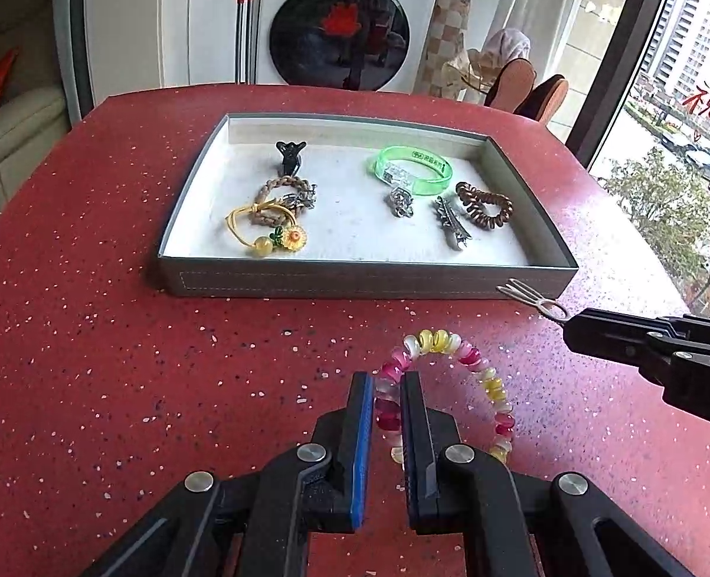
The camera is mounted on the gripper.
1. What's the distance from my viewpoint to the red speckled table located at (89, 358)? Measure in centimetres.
18.3 centimetres
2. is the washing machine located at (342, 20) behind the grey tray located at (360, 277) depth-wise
yes
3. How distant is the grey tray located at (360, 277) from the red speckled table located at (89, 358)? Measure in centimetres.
18.3 centimetres
